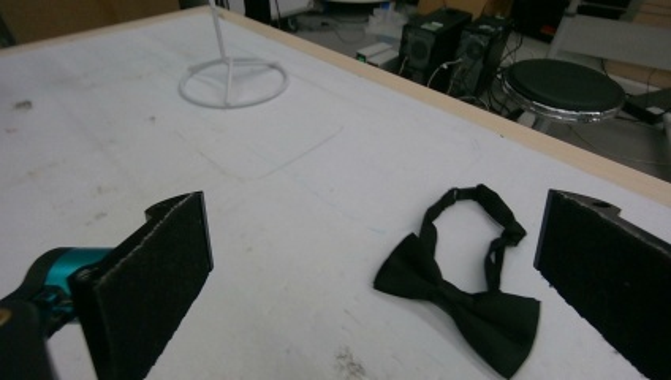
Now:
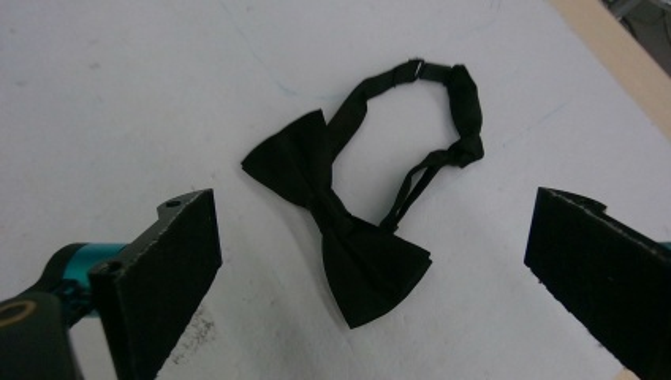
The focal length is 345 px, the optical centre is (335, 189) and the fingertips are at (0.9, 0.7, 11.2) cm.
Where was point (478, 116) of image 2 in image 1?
[508, 210]
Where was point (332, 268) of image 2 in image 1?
[472, 335]
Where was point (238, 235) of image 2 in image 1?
[391, 334]
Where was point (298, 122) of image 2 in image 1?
[401, 244]
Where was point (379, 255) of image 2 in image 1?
[502, 311]
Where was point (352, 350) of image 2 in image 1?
out of view
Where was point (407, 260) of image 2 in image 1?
[524, 308]
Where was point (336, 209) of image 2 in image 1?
[455, 290]
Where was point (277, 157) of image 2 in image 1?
[395, 272]
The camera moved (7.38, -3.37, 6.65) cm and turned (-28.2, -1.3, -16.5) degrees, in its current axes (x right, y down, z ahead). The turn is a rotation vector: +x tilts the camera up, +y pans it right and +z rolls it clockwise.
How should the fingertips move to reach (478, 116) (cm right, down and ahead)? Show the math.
Same point in image 1: (508, 210)
Lens distortion: small
With the camera's turn undone = (508, 210) rotated by (28.2, 1.3, 16.5) degrees = (540, 89)
Disparity in x = 540 − 478 = 62 px
Pixels from centre = 540 − 335 = 205 px
Depth = (focal length × move right − pixels from centre × move ahead) ÷ disparity = (345 × 7.38 − 205 × 6.65) ÷ 62 = (2546.1 − 1363.25) ÷ 62 = 1182.85 ÷ 62 = 19.1 cm
Right of the camera = (x − centre x) × depth ÷ focal length = (478 − 335) × 19.1 ÷ 345 = 7.9 cm
Down from the camera = (y − centre y) × depth ÷ focal length = (116 − 189) × 19.1 ÷ 345 = -4.0 cm
Offset = (right, down, depth) − fingertips = (7.9, -4.0, 19.1) − (0.9, 0.7, 11.2) = (7.0, -4.7, 7.9) cm
Between the fingers? no
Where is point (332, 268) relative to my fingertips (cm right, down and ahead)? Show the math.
Same point in image 1: (472, 335)
Lens distortion: small
With the camera's turn undone = (472, 335) rotated by (28.2, 1.3, 16.5) degrees = (447, 190)
Disparity in x = 447 − 332 = 115 px
Pixels from centre = 447 − 335 = 112 px
Depth = (focal length × move right − pixels from centre × move ahead) ÷ disparity = (345 × 7.38 − 112 × 6.65) ÷ 115 = (2546.1 − 744.8) ÷ 115 = 1801.3 ÷ 115 = 15.7 cm
Right of the camera = (x − centre x) × depth ÷ focal length = (332 − 335) × 15.7 ÷ 345 = -0.1 cm
Down from the camera = (y − centre y) × depth ÷ focal length = (268 − 189) × 15.7 ÷ 345 = 3.6 cm
Offset = (right, down, depth) − fingertips = (-0.1, 3.6, 15.7) − (0.9, 0.7, 11.2) = (-1.0, 2.9, 4.5) cm
Between the fingers? no
